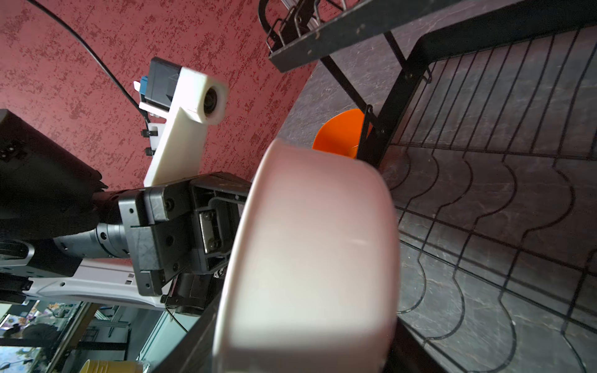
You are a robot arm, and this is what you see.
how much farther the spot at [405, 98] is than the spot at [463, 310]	5.1 in
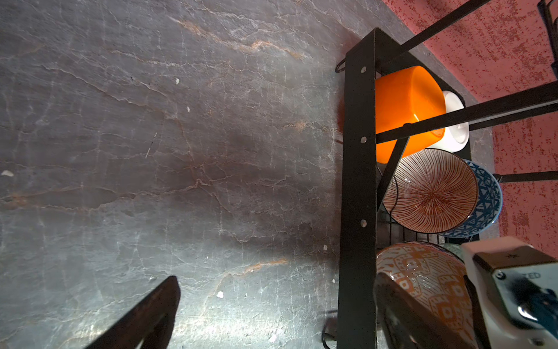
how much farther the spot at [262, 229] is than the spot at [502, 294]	4.4 in
